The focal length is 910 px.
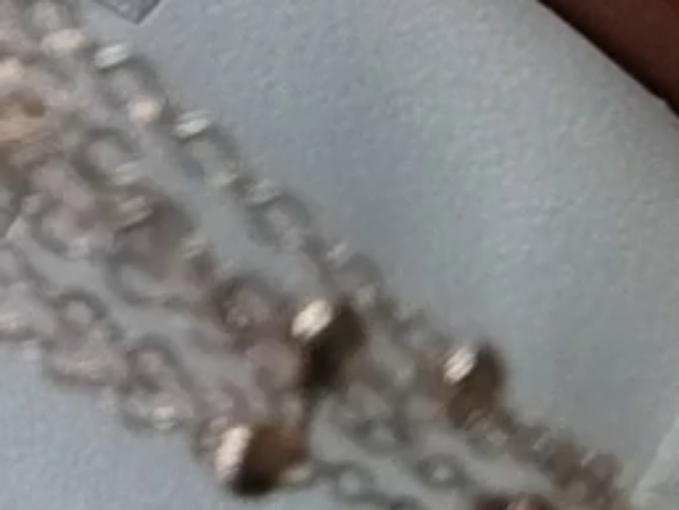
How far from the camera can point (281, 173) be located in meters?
0.079

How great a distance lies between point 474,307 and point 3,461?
46 millimetres

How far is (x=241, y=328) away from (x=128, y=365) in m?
0.011

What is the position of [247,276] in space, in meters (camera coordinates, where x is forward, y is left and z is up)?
(0.079, 0.008, -0.002)

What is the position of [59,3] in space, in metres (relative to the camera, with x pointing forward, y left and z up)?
(0.078, 0.026, 0.023)

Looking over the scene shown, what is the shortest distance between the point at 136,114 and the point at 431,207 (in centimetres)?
2.7

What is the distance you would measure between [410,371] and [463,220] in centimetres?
1.4

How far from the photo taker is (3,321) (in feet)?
0.255

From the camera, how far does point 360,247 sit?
0.262 ft

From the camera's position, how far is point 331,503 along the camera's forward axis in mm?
82

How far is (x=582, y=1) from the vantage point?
76 mm

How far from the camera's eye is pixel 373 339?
0.264ft

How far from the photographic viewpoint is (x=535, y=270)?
0.267ft

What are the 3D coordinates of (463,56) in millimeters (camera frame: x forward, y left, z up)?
(80, -11, 18)

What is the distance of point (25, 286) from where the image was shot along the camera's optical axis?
7.7 centimetres

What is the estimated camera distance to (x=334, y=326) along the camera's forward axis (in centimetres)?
8.0

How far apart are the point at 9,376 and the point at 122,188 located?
0.065 ft
